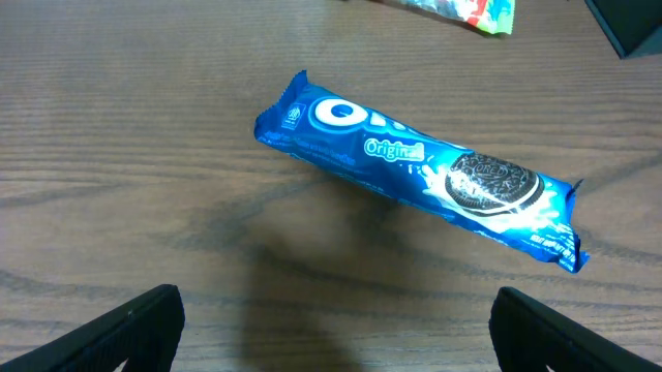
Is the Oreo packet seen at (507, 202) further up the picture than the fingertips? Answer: Yes.
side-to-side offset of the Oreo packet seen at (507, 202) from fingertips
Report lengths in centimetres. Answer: Estimate: 8.7 cm to the right.
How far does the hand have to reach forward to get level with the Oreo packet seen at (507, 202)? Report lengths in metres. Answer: Still 0.075 m.
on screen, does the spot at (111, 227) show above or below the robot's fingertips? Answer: In the photo, the spot at (111, 227) is above the robot's fingertips.
